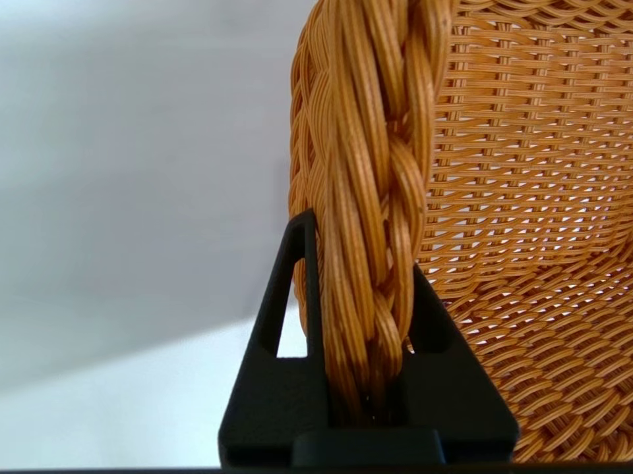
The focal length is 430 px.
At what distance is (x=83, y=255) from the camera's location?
0.763 ft

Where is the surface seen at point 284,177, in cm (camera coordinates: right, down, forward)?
(-2.1, -3.9, 28.1)

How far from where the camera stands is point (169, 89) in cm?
22.3

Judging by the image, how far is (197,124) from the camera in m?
0.238

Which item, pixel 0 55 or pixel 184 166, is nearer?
pixel 0 55

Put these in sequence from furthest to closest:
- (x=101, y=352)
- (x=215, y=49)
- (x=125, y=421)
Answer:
(x=125, y=421)
(x=101, y=352)
(x=215, y=49)

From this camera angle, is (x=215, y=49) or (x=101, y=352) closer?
(x=215, y=49)

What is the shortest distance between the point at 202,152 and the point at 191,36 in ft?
0.200

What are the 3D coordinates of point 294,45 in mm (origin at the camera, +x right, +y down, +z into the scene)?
(-13, -113, 250)

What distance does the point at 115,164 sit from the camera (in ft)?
0.734

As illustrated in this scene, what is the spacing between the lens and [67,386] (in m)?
0.256

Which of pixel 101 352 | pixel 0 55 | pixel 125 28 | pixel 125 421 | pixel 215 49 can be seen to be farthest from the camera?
pixel 125 421

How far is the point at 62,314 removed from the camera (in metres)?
0.238

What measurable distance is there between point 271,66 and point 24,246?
0.165 meters

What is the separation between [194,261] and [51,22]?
14.5 centimetres

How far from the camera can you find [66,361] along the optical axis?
0.819 feet

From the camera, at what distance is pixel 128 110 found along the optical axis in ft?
0.713

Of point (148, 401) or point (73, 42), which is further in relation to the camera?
point (148, 401)

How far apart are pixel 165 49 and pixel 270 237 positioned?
0.131 metres

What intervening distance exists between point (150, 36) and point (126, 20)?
0.040 ft

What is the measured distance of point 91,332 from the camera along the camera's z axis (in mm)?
251

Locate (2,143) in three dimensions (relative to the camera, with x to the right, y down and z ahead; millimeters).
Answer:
(-146, -43, 194)

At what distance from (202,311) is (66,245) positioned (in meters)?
0.096
